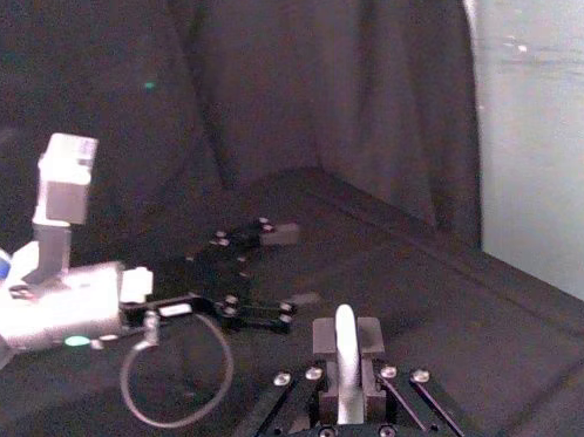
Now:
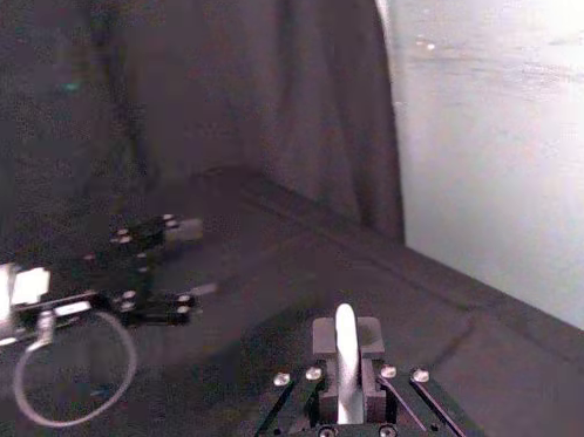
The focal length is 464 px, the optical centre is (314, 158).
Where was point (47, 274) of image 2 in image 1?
[151, 274]
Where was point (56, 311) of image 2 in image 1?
[160, 311]
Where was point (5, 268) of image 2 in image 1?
[113, 266]
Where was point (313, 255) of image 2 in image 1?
[401, 265]
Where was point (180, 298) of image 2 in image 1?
[281, 306]
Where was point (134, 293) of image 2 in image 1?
[236, 298]
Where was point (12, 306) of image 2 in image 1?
[120, 304]
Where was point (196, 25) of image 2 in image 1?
[278, 25]
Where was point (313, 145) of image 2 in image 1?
[390, 149]
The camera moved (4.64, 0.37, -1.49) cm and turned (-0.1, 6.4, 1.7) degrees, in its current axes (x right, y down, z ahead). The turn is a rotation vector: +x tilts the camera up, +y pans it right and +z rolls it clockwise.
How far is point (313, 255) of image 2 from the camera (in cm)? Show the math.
In image 1: (401, 265)
Lens distortion: small
With the camera's turn undone = (401, 265) rotated by (0.1, -6.4, -1.7) degrees = (351, 261)
Parallax in x = 351 - 313 = 38 px
Pixels from centre = 351 - 314 = 37 px
Depth = (focal length * move right - pixels from centre * move ahead) / parallax = (464 * 4.64 - 37 * (-1.49)) / 38 = (2152.96 - (-55.13)) / 38 = 2208.09 / 38 = 58.1 cm
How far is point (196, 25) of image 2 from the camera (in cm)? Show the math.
In image 1: (278, 25)
Lens distortion: small
With the camera's turn undone = (278, 25) rotated by (0.1, -6.4, -1.7) degrees = (221, 24)
Parallax in x = 221 - 196 = 25 px
Pixels from centre = 221 - 314 = -93 px
Depth = (focal length * move right - pixels from centre * move ahead) / parallax = (464 * 4.64 - (-93) * (-1.49)) / 25 = (2152.96 - 138.57) / 25 = 2014.39 / 25 = 80.6 cm
